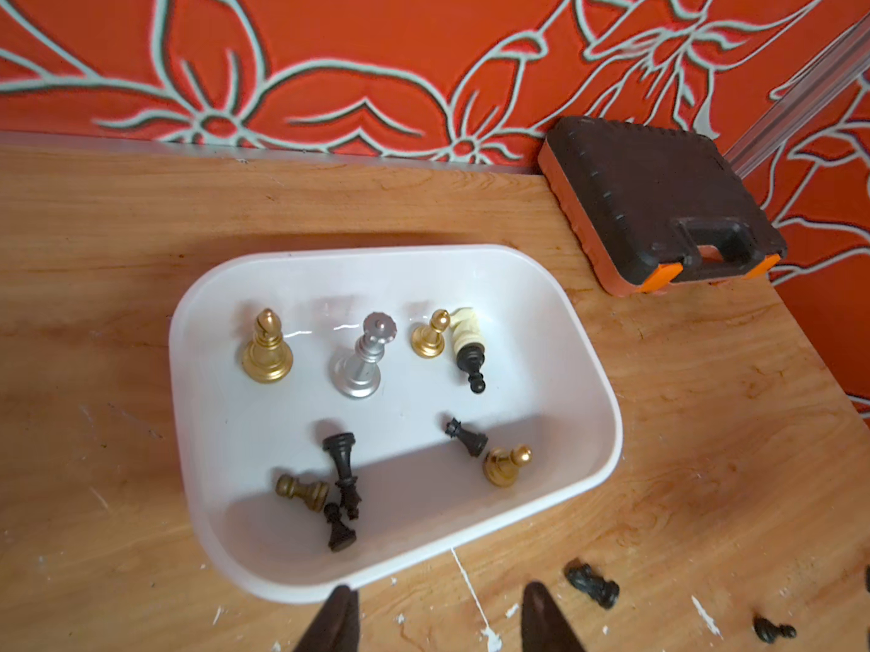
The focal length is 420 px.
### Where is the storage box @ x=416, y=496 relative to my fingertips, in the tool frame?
left 0.014 m, down 0.102 m, forward 0.140 m

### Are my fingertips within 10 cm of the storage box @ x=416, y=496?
no

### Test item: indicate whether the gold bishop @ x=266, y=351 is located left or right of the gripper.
left

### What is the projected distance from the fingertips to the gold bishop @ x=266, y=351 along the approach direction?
approx. 0.159 m

